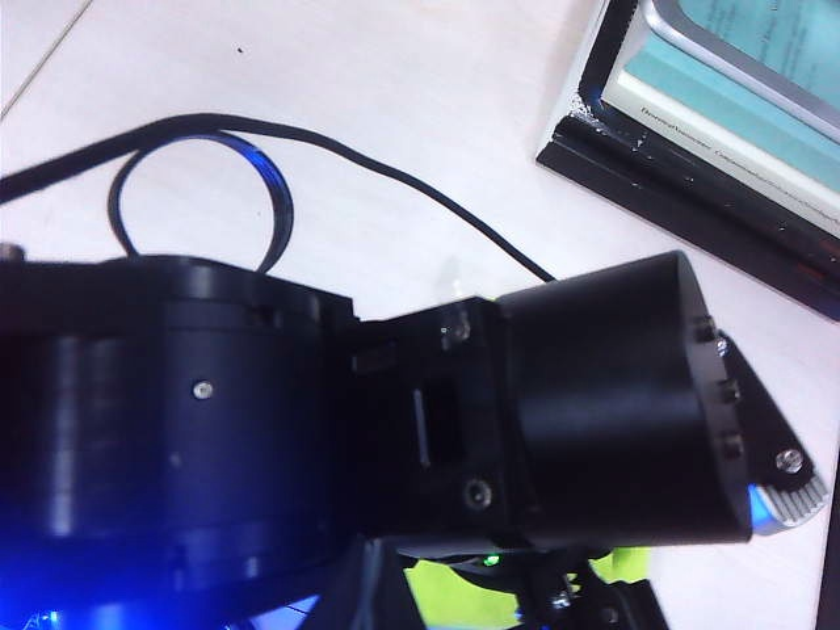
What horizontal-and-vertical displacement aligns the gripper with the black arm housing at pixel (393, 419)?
Right 0.2 centimeters, then up 0.2 centimeters.
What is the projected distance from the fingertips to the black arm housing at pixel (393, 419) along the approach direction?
2.7 centimeters.
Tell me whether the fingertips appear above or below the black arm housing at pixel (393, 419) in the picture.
Below.
